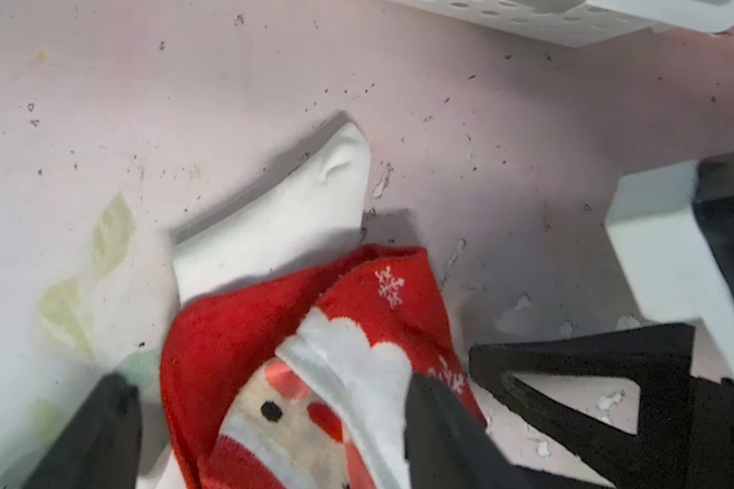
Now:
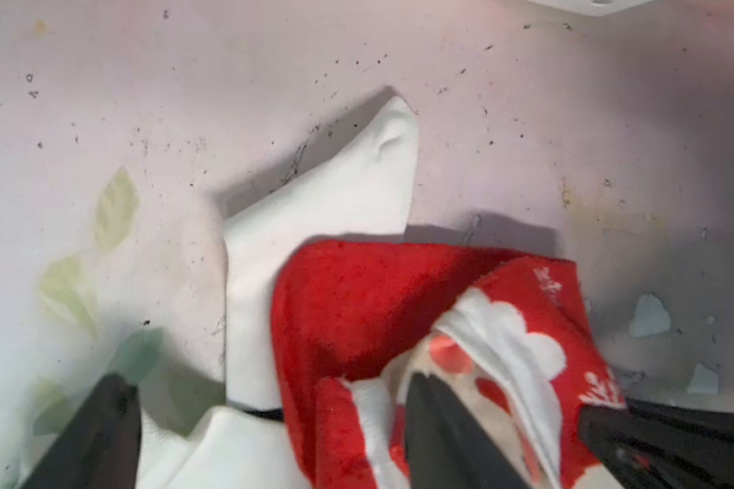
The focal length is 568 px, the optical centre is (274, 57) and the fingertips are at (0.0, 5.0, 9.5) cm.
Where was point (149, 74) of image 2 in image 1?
[145, 103]
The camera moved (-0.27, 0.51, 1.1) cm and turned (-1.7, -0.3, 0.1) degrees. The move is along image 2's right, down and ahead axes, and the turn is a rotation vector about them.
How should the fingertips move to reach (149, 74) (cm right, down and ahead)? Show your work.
Match in image 1: (145, 103)
Lens distortion: small, but non-square pixels can throw off triangulation
Depth ≈ 24.0 cm
Right of the camera = (x − centre x) × depth / focal length = (149 − 274) × 24.0 / 568 = -5.3 cm
Down from the camera = (y − centre y) × depth / focal length = (74 − 57) × 24.0 / 568 = 0.7 cm
From the fingertips = (right, down, depth) − fingertips = (-5.3, 0.7, 24.0) − (0.0, 5.0, 9.5) = (-5.3, -4.3, 14.5) cm
Would the fingertips close on that exact spot? no
